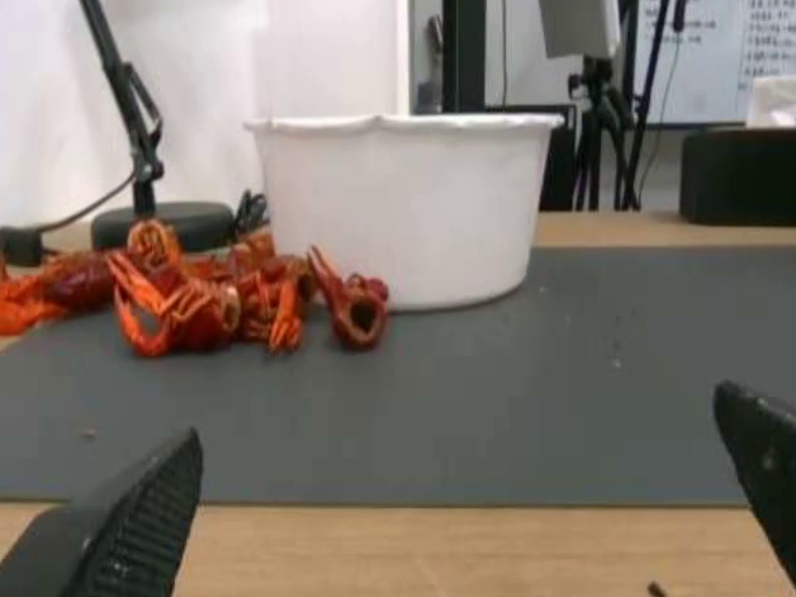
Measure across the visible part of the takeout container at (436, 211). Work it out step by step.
Real size: about 17.9 cm
Edges: (270, 213), (536, 210)
Size in pixels = sqrt((536 - 270)^2 + (213 - 210)^2) = 266 px
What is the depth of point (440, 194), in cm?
36.7
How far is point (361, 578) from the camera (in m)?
0.18
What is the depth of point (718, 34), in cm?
233.3
